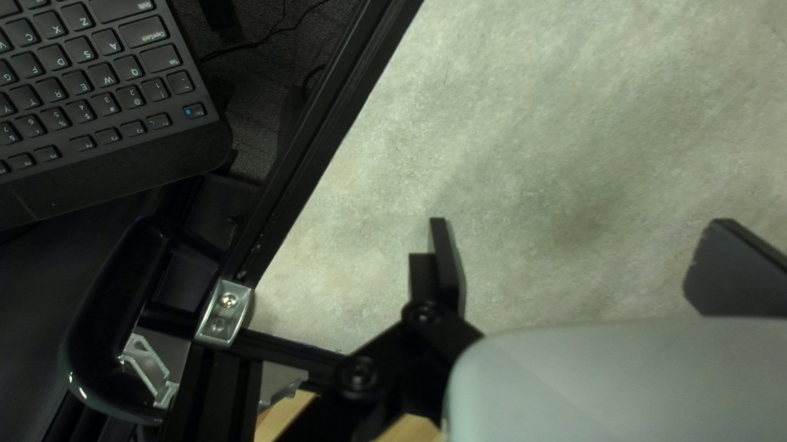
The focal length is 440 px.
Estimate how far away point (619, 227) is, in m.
0.269
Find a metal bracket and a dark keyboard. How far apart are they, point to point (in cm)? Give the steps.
Metal bracket: at (230, 298), depth ~ 23.9 cm
Dark keyboard: at (102, 85), depth ~ 31.5 cm
Difference across the image ~ 18.6 cm
Depth difference = 31.5 - 23.9 = 7.6 cm
Straight-line distance = sqrt(difference across the image**2 + depth difference**2) = sqrt(18.6**2 + 7.6**2) = 20.1 cm
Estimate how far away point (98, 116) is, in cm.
32.5
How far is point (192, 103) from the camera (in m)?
0.332
